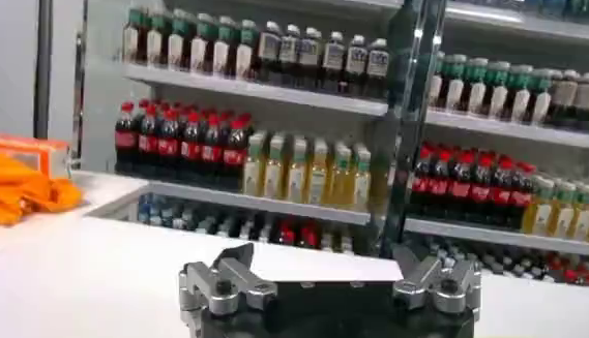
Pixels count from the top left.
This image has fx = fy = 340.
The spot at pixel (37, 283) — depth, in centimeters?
Depth: 40.0 cm.
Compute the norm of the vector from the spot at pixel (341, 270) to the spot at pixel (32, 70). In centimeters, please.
I get 197.2 cm.
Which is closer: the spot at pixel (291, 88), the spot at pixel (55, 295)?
Going with the spot at pixel (55, 295).
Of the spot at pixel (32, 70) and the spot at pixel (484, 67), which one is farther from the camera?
The spot at pixel (32, 70) is further.
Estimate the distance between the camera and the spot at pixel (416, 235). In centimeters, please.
Maybe 131.6 cm.
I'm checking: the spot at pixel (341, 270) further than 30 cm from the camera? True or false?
True
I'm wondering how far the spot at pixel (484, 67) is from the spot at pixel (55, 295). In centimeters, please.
approx 124.9 cm
